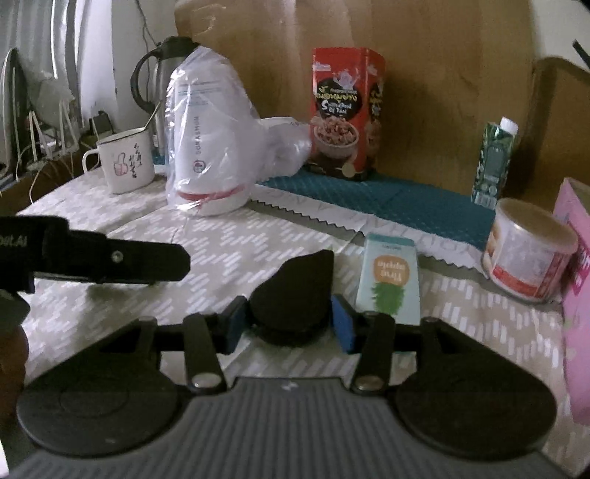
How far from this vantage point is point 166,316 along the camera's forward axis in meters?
0.152

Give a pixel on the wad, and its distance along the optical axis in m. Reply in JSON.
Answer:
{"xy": [291, 287], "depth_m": 0.141}

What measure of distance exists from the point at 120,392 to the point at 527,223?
0.235 metres

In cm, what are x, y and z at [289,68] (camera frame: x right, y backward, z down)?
(-0.7, -42.7, -30.7)

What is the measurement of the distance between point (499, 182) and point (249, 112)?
1.026ft

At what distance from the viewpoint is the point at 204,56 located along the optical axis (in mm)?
201

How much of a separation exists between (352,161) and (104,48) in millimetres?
741

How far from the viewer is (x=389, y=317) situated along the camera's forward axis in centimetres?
8.9

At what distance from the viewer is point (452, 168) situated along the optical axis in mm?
355

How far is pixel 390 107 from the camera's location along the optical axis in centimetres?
36.9

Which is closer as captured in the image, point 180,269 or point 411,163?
point 180,269

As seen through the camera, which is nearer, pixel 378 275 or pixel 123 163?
pixel 378 275

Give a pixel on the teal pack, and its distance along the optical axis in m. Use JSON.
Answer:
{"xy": [391, 280], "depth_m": 0.162}

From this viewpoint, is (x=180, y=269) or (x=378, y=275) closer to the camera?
(x=180, y=269)

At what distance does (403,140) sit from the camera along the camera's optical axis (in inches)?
15.05

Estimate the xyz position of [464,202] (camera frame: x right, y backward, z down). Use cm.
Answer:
(22.3, -30.6, -4.7)

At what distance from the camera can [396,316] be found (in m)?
0.136

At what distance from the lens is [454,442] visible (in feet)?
0.110

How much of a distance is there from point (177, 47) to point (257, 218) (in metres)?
0.424
